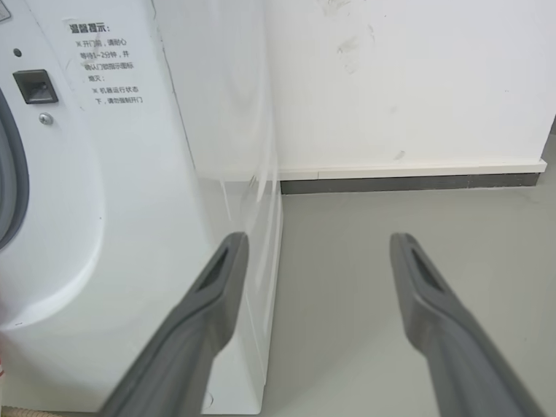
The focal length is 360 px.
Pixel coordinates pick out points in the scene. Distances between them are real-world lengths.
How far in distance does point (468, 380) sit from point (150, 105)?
0.230 meters

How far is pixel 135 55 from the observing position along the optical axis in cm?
22.0

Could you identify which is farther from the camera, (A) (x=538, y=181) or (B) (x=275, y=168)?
(A) (x=538, y=181)

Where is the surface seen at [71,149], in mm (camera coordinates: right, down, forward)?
(-154, -44, 284)

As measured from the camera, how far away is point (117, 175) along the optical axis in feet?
0.886

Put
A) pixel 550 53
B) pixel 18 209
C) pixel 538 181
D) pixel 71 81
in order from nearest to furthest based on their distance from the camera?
pixel 71 81, pixel 18 209, pixel 550 53, pixel 538 181

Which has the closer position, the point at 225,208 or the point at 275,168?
the point at 225,208

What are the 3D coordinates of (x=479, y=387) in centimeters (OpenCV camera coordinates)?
(3.8, 3.4, 6.3)

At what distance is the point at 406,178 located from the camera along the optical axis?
0.916 metres

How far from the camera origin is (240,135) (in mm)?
429

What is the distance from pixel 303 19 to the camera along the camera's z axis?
738mm

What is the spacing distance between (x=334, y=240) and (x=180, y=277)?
1.752 ft

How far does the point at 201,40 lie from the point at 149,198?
13.0cm

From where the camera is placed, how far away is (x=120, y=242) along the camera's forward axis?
0.308m

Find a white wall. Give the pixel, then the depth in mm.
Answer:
[417, 67], 763 mm

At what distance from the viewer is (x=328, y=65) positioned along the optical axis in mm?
783

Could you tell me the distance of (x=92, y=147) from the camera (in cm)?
25.8

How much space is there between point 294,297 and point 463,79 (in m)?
0.596
